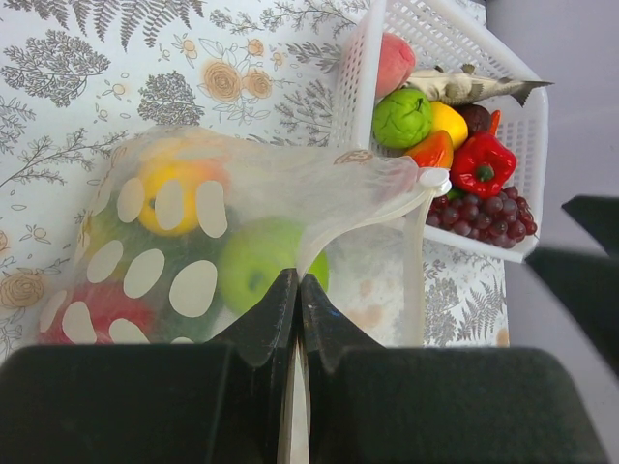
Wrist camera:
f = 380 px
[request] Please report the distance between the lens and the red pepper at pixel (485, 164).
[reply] roughly 45.2 centimeters
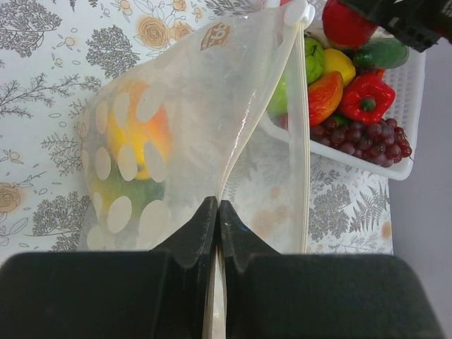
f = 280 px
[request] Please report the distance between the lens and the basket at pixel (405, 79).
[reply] roughly 49.5 centimeters
